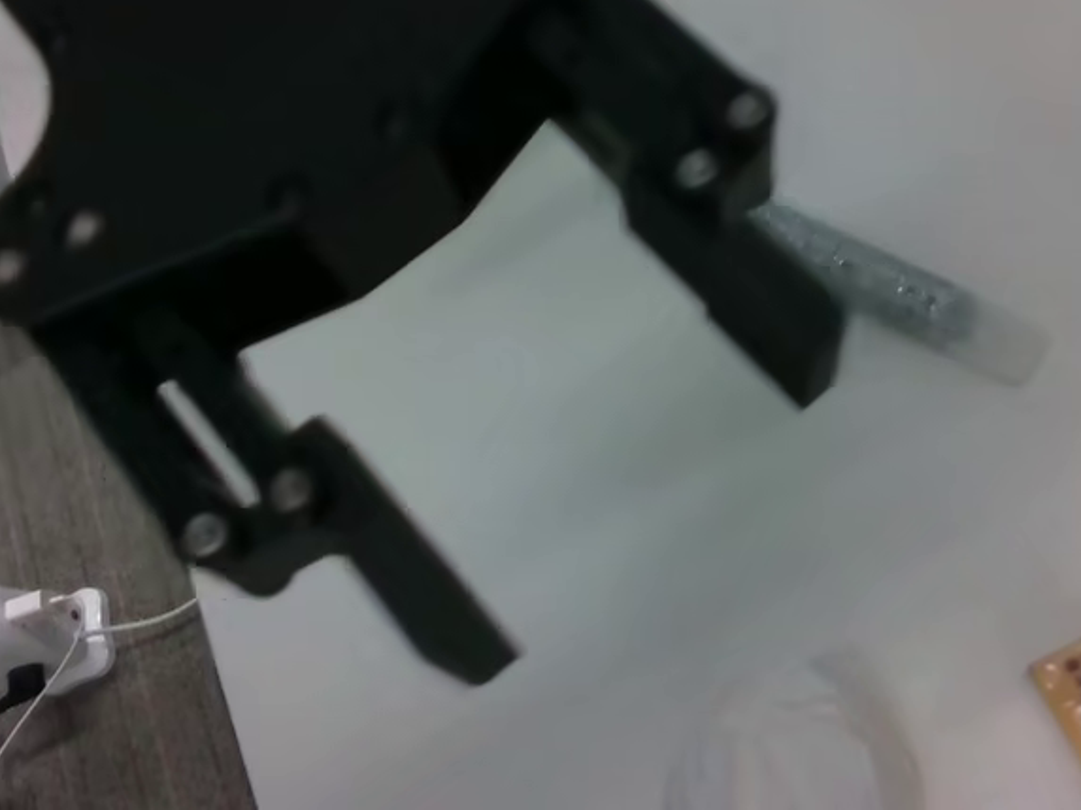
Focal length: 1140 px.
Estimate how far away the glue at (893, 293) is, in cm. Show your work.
True span ≈ 1.6 cm
Edge pixels: (879, 322), (908, 263)
Span in pixels = √((908 - 879)² + (322 - 263)²) = 66 px
Distance = focal length × true span / span in pixels = 1140 × 1.6 / 66 = 27.6 cm
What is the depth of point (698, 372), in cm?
29.7
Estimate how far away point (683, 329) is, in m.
0.303
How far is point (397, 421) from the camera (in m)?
0.323
